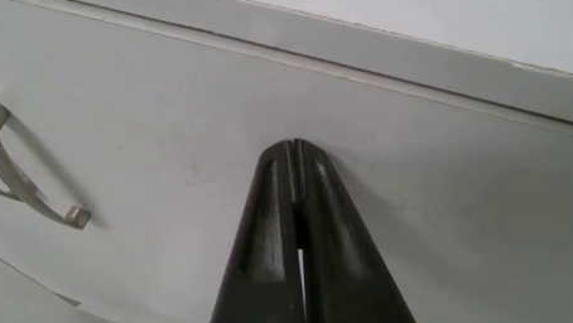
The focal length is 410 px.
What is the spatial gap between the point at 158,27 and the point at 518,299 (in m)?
0.163

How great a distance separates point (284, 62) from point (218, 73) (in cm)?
2.1

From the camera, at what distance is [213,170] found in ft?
0.535

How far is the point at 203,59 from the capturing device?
118 mm

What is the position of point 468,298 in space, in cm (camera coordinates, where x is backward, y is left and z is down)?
(-17.7, -7.7, 5.8)

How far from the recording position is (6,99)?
0.166 meters

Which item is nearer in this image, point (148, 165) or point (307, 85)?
point (307, 85)

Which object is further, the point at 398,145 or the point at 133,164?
the point at 133,164

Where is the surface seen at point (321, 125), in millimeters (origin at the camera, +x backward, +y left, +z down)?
(-125, -10, -11)

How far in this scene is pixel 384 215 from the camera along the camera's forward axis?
5.92 inches

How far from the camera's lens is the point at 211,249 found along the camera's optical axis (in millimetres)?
236

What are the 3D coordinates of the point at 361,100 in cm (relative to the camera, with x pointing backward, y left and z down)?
(-11.4, -2.0, -1.6)

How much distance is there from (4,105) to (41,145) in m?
0.026

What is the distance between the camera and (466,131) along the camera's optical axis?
0.111 m

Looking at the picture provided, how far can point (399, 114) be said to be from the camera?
0.113m

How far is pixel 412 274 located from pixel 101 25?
0.150m

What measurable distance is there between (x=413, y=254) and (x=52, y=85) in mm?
152

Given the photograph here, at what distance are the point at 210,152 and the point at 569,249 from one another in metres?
0.122

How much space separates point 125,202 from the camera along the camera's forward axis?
0.216m

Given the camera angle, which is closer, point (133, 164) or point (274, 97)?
point (274, 97)

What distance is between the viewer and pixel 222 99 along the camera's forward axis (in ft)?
0.422
